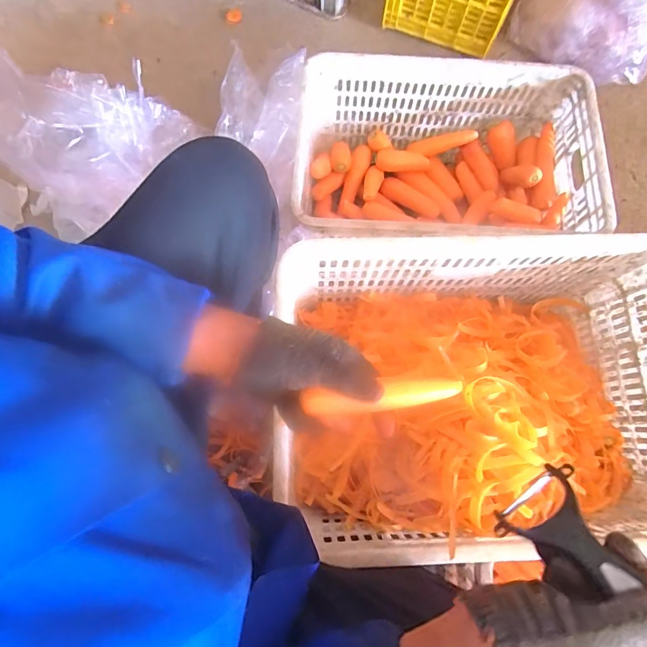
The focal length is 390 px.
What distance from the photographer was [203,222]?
1.435 feet

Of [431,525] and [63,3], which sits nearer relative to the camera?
[431,525]

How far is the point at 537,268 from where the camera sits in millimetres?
657

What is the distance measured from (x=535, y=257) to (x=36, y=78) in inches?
32.31

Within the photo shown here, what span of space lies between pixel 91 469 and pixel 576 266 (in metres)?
0.725

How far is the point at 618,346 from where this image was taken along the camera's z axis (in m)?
0.697

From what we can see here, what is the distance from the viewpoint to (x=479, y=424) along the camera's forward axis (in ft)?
1.813

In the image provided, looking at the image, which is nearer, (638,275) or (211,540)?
(211,540)

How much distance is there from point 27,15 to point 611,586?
5.641 feet

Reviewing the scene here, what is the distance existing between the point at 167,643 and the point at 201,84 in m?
1.334

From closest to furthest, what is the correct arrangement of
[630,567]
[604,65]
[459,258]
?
[630,567] < [459,258] < [604,65]

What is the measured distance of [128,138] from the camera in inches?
28.29

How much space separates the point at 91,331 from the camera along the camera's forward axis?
11.85 inches

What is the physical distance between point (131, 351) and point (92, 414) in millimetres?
90

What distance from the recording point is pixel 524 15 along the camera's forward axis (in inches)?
40.32

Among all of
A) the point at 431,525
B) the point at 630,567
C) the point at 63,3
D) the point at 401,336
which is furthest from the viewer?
the point at 63,3

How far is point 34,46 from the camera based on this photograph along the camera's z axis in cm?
109.8

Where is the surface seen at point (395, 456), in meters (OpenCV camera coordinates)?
(0.109, 0.201, 0.589)

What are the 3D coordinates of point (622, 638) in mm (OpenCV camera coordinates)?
(165, 173, 214)

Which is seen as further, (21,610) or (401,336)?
(401,336)

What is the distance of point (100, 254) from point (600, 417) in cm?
78.4

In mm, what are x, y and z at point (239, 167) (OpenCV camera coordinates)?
(-98, -181, 453)

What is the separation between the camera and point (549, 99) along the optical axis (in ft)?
2.522
